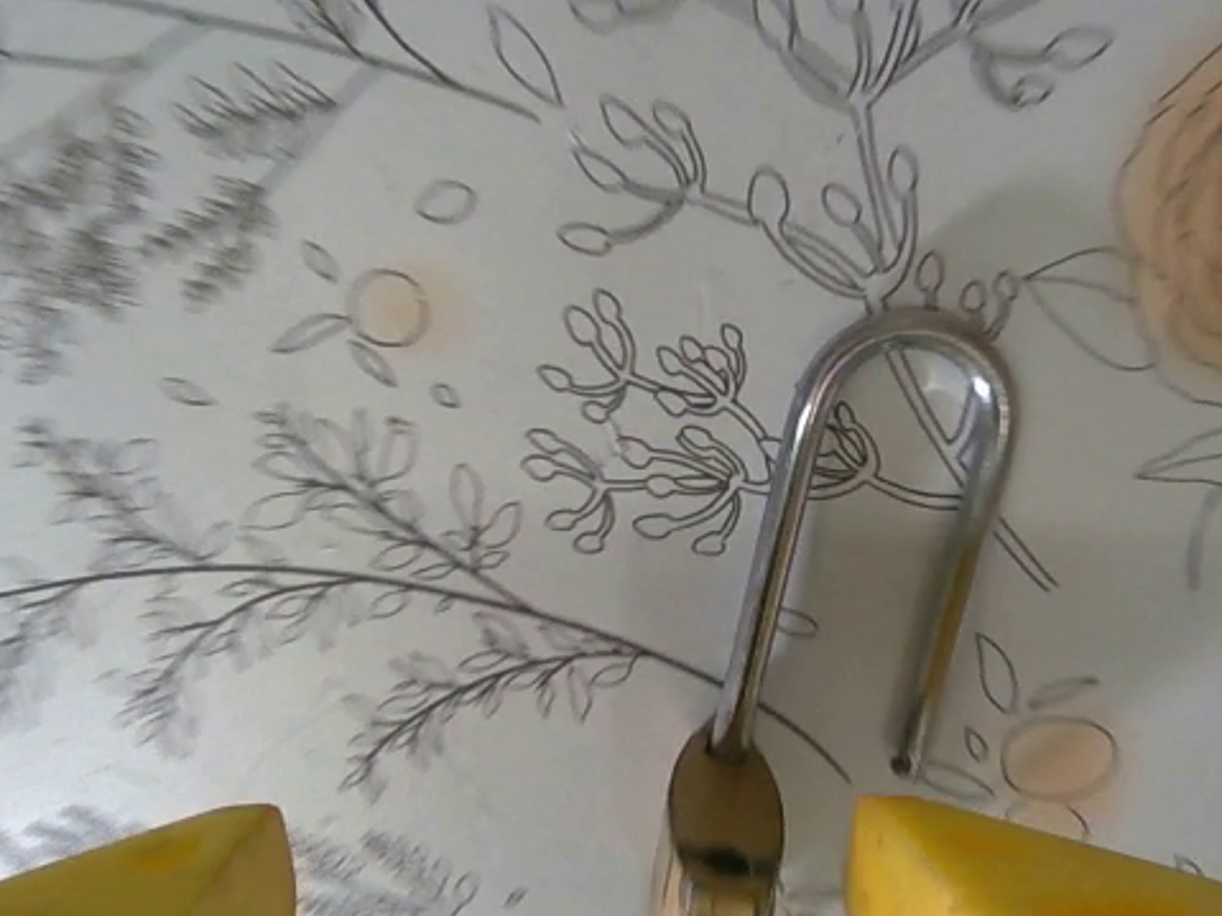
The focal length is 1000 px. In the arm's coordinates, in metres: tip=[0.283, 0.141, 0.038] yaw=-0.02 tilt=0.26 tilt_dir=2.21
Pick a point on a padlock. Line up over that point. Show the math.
Padlock: pixel (710, 891)
Where the gripper would land: (606, 699)
Offset right in the image ~ 0.013 m
Offset up in the image ~ -0.009 m
Image right, in the arm's axes = (cos(yaw), sin(yaw)) = (cos(-0.02), sin(-0.02)) = (1.000, -0.020)
Image up, in the arm's axes = (-sin(yaw), cos(yaw)) = (0.020, 1.000)
Move = offset right * image right + offset up * image up = 0.013 * (1.000, -0.020) + (-0.009) * (0.020, 1.000) = (0.013, -0.009) m
Goal = tip + move = (0.283, 0.141) + (0.013, -0.009) = (0.296, 0.132) m
Length of the move = sqrt(0.013**2 + (-0.009)**2) = 0.016 m
Already lined up (within 0.02 m)? 0.016 < 0.02, so yes
